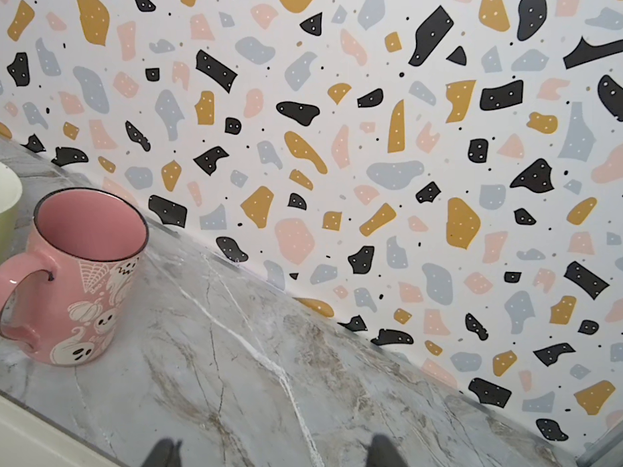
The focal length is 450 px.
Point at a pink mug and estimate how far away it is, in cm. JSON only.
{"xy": [89, 235], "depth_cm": 39.8}
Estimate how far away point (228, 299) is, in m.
0.539
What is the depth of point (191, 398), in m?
0.414
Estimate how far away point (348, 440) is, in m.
0.454
